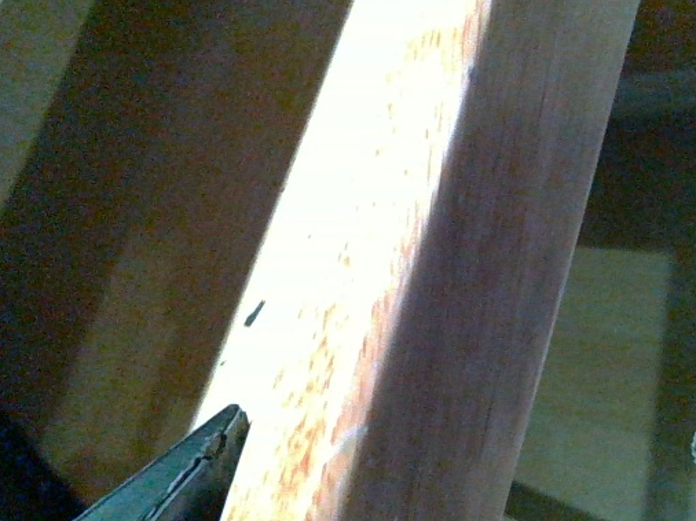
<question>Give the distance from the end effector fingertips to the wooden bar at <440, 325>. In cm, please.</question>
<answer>3.0 cm</answer>
